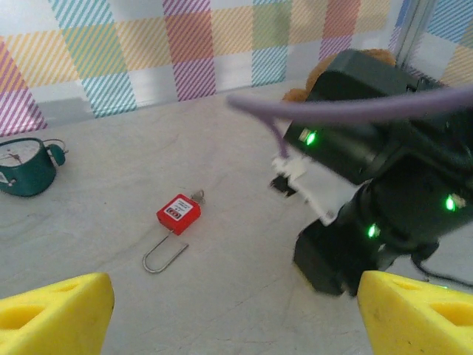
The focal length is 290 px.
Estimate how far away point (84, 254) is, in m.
0.362
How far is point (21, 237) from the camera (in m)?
0.382
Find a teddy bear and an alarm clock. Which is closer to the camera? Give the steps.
Teddy bear: at (298, 95), depth ≈ 56.4 cm
Alarm clock: at (26, 164), depth ≈ 40.5 cm
Compare the depths: 40.5 < 56.4
Answer: alarm clock
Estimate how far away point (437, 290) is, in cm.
7.5
